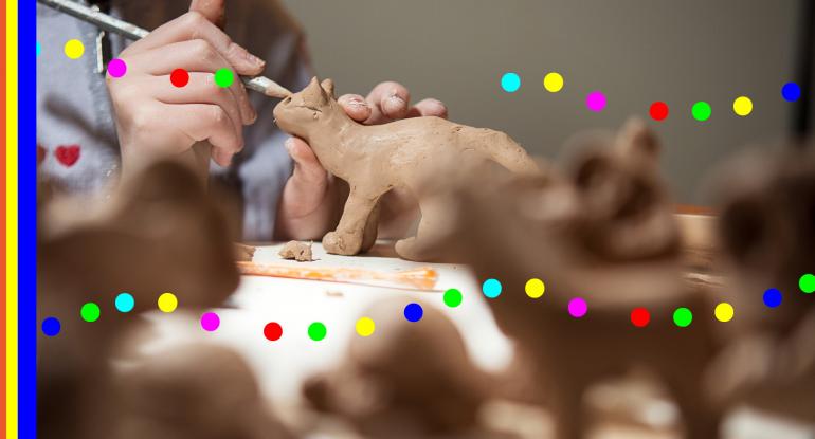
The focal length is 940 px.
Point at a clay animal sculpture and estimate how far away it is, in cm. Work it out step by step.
Location: (384, 159)
Edge pixels: (278, 125), (539, 171)
Size in the image = √((539 − 278)² + (171 − 125)²) = 265 px
Actual size ≈ 13.5 cm
Depth = focal length × actual size ÷ size in the image = 940 × 13.5 ÷ 265 = 47.9 cm
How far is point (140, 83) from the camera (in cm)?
36.6
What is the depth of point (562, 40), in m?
0.338
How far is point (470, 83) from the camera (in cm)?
36.7
